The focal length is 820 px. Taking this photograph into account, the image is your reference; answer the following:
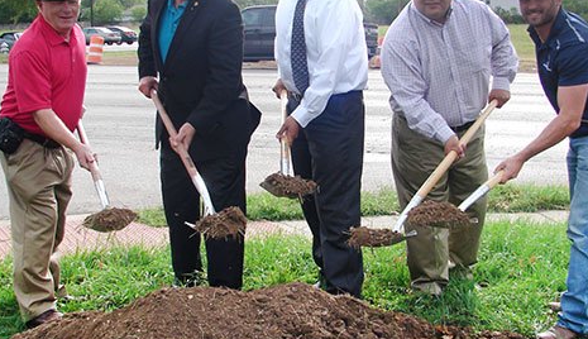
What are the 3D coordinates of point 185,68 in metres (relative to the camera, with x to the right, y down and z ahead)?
(-0.62, -0.57, 4.60)

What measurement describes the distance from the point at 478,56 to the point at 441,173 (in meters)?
0.80

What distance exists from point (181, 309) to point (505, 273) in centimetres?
243

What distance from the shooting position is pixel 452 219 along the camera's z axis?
417 cm

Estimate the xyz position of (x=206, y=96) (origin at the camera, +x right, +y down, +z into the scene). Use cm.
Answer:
(-49, -40, 452)

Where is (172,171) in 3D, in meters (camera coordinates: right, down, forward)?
(-0.71, 0.01, 4.78)

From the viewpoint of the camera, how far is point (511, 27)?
50.3 metres

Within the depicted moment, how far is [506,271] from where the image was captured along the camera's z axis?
526 centimetres

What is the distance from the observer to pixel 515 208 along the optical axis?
7064 mm

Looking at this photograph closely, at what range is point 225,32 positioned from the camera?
4508 millimetres

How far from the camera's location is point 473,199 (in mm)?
4284

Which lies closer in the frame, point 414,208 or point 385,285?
point 414,208

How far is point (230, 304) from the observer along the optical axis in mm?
3801

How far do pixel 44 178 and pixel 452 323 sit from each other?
7.78 ft

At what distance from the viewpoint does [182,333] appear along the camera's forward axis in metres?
3.52

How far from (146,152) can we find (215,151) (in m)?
5.32

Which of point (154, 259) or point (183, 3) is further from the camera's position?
point (154, 259)

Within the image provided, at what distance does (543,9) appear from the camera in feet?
13.3

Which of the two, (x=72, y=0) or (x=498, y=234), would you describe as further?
(x=498, y=234)

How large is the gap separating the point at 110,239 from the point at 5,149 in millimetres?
1477

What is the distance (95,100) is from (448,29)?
11065mm
